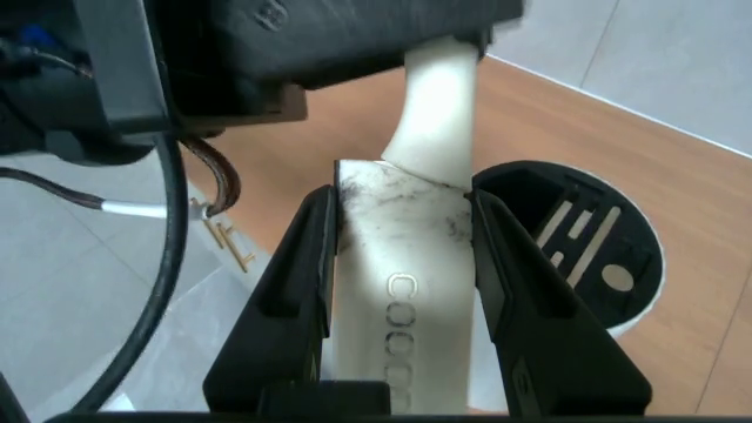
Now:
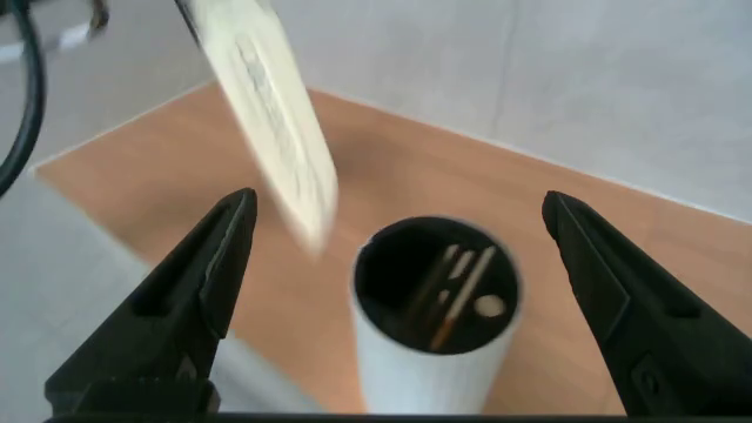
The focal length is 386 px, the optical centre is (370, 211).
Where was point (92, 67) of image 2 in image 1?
out of view
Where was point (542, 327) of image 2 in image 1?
hidden
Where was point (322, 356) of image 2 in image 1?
hidden
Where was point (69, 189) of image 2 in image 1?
hidden
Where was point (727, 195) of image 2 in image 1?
out of view
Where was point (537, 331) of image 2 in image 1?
hidden
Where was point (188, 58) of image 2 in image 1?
out of view
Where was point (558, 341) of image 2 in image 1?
[656, 320]
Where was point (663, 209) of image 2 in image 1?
out of view
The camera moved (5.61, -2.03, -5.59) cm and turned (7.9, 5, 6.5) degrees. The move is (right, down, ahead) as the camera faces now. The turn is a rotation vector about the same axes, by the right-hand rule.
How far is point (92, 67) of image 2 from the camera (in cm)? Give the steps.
Match in image 1: out of view, so can't triangulate
Depth ≈ 85.3 cm
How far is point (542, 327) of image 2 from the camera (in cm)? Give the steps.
Match in image 1: hidden, so can't triangulate
Depth ≈ 50.9 cm
